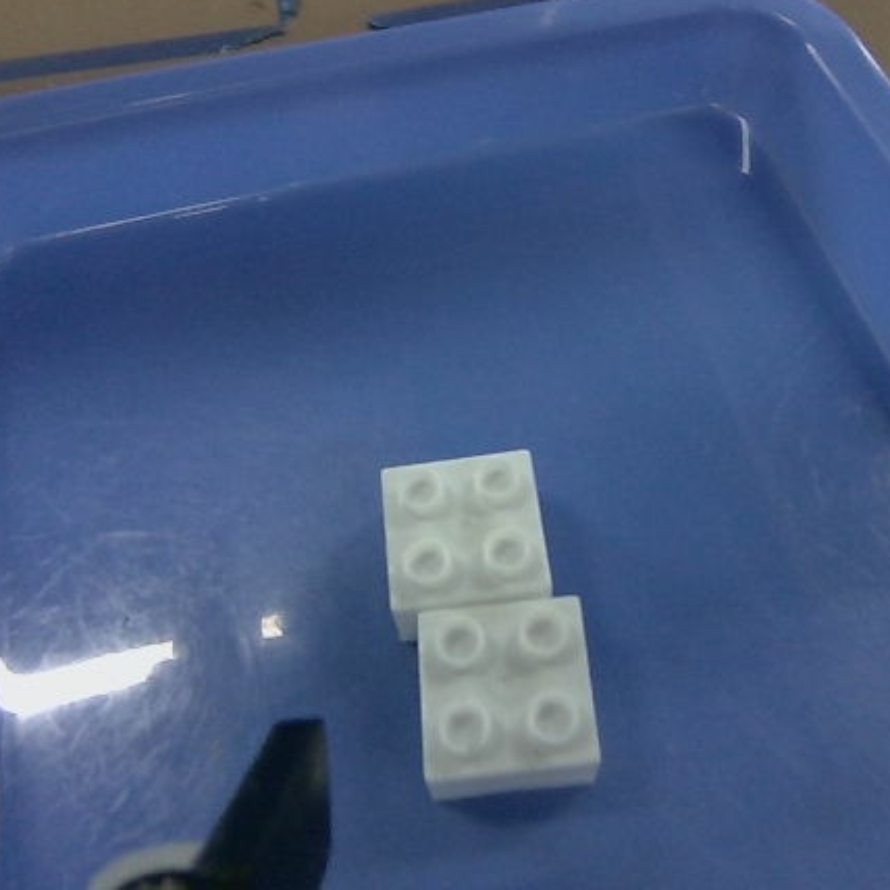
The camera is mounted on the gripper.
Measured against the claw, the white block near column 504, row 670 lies left.
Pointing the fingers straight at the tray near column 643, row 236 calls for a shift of fifteen millimetres right and ninety-one millimetres up.
